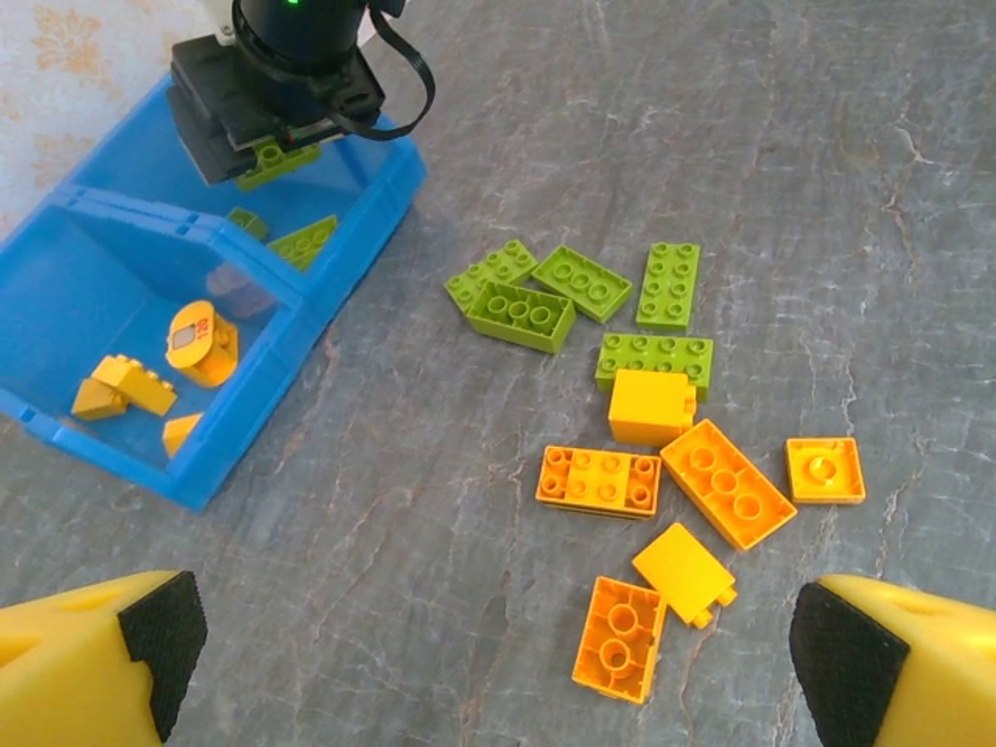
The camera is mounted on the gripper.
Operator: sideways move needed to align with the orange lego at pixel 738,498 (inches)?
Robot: 4.7 inches right
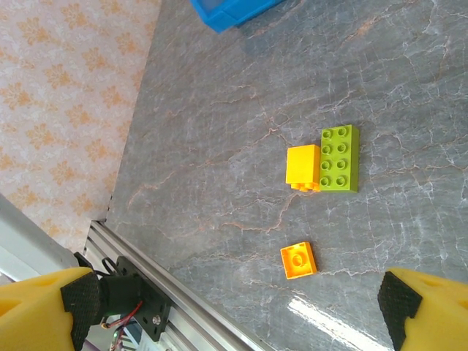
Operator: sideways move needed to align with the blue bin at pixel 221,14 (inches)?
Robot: 0.9 inches left
